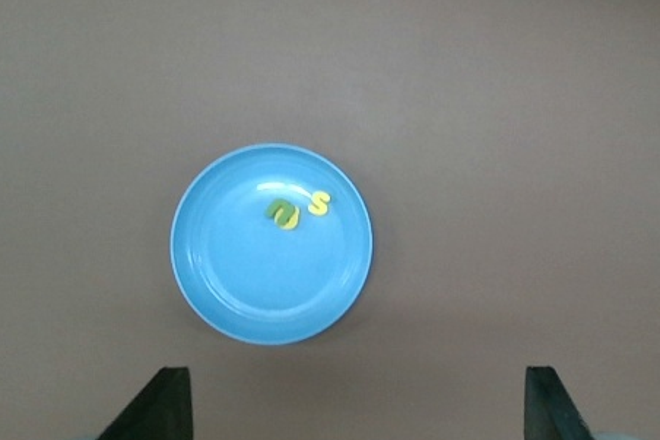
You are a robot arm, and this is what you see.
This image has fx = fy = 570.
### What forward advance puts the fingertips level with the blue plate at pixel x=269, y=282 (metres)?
0.402 m forward.

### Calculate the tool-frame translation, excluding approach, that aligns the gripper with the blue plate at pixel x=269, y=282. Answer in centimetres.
Go 11.8 cm to the left and 9.3 cm down.

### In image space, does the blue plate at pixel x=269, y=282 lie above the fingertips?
Yes.

